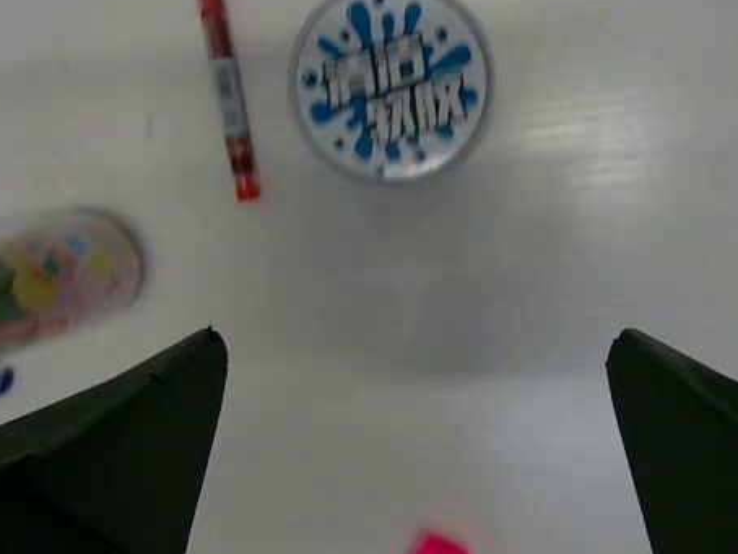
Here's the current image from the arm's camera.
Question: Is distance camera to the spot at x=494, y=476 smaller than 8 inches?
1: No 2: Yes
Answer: 1: No

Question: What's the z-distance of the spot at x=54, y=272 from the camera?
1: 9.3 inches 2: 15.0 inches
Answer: 1: 9.3 inches

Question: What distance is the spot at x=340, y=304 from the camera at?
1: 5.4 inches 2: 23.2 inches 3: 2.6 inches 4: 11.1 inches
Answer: 4: 11.1 inches

